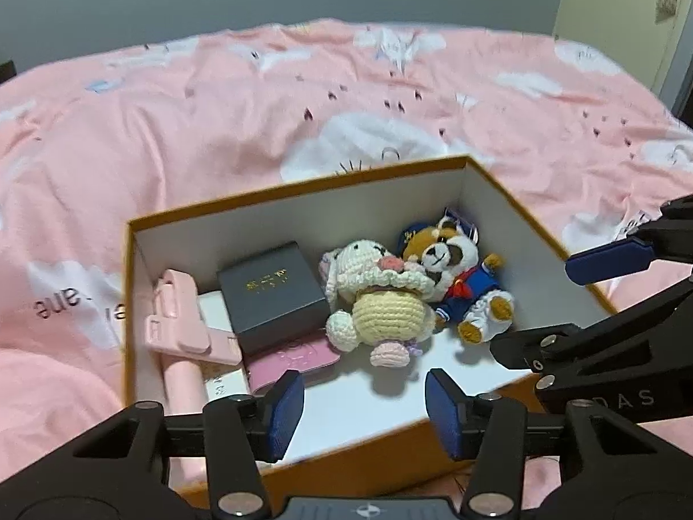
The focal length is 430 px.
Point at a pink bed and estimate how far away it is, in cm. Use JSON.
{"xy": [251, 114], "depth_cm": 44.5}
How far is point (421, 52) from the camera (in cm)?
79.6
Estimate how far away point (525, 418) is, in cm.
9.4
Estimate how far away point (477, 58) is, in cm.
84.0
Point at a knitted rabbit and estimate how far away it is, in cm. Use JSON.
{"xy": [383, 291], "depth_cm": 30.6}
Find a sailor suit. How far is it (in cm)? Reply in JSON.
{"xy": [457, 274], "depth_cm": 35.7}
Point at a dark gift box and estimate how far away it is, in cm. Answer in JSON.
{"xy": [274, 291], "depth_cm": 32.3}
